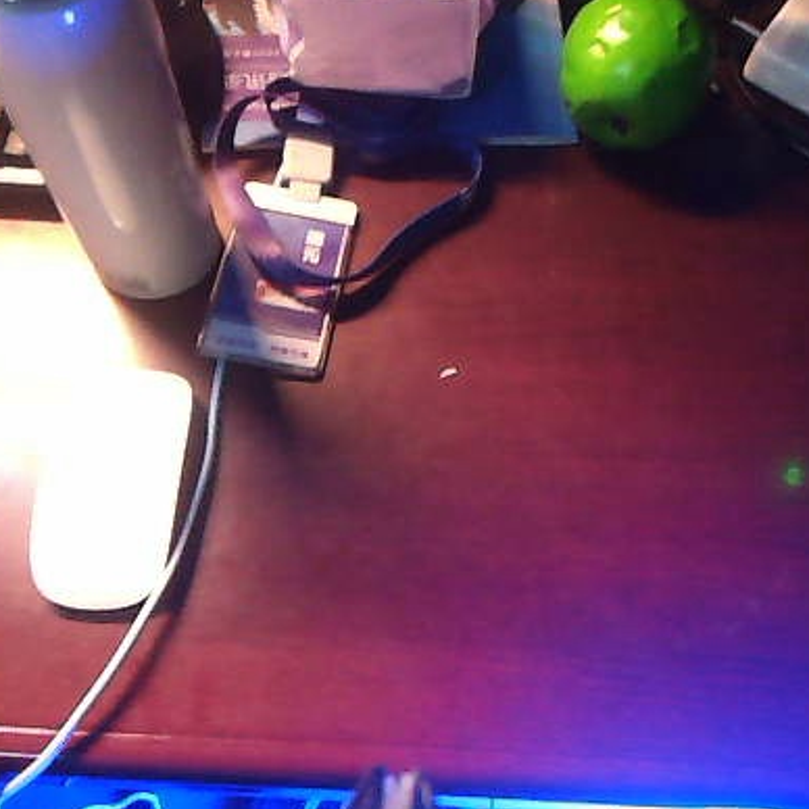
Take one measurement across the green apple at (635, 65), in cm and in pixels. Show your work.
True size: about 7.8 cm
Endpoints: (561, 65), (712, 65)
Apparent size = 712 - 561 = 151 px
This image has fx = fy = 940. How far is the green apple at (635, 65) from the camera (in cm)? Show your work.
Distance from the camera = focal length * true size / apparent size = 940 * 7.8 / 151 = 48.6 cm
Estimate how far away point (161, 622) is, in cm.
40.5
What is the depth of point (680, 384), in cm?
47.5
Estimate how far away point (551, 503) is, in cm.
44.2
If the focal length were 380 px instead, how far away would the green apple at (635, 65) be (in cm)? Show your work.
Distance from the camera = focal length * true size / apparent size = 380 * 7.8 / 151 = 19.6 cm
